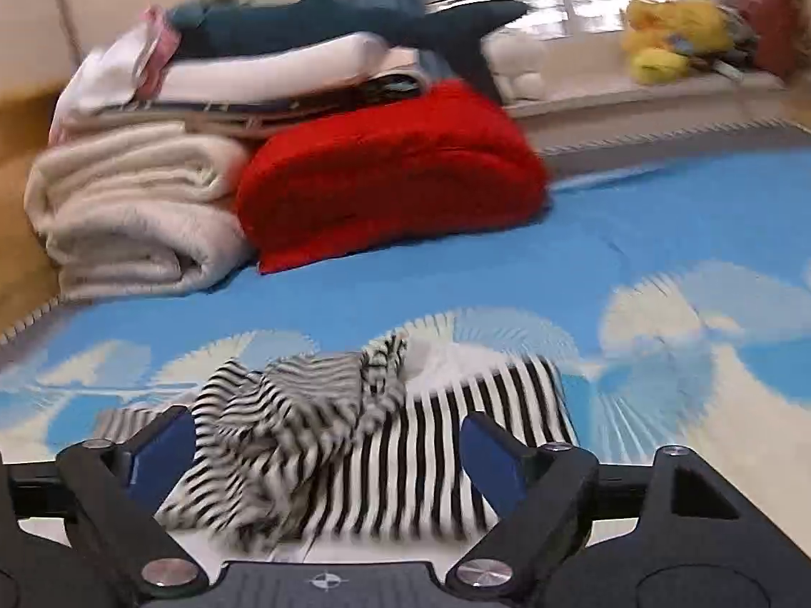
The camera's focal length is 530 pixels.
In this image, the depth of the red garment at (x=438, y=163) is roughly 874mm.
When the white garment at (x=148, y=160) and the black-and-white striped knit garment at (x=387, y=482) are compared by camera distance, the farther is the white garment.
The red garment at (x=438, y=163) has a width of 250mm.
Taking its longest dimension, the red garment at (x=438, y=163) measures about 550mm.
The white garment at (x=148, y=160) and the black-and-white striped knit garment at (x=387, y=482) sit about 908mm from each other.
